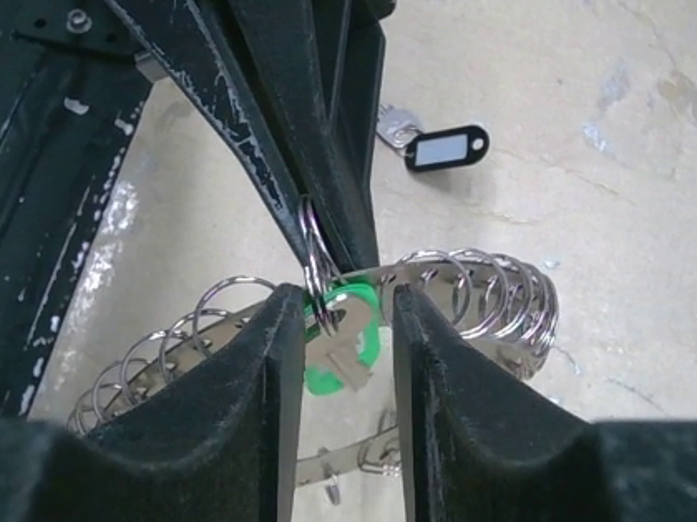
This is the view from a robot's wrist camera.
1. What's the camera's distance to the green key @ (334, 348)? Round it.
18 cm
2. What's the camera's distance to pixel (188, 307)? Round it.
34 cm
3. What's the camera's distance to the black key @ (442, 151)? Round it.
37 cm
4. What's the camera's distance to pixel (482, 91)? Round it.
41 cm
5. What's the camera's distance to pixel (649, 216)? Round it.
38 cm
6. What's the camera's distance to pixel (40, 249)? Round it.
34 cm
